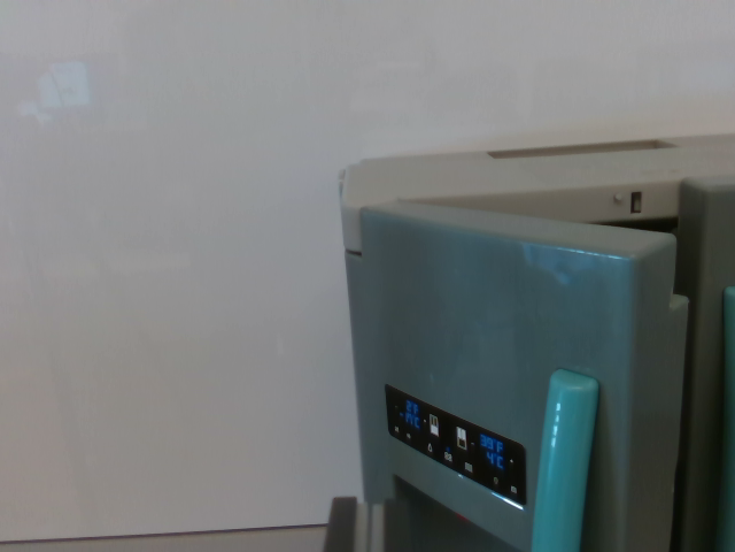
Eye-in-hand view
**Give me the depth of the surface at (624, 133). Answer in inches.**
The depth is 20.0 inches.

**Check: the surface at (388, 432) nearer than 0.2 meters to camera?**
No

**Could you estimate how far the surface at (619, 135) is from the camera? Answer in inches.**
Around 20.0 inches.

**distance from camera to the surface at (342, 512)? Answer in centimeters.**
The camera is 14.2 centimeters from the surface at (342, 512).

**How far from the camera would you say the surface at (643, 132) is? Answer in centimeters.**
Close to 50.9 centimeters.

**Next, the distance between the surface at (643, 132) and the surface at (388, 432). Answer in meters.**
Looks like 0.296 meters.

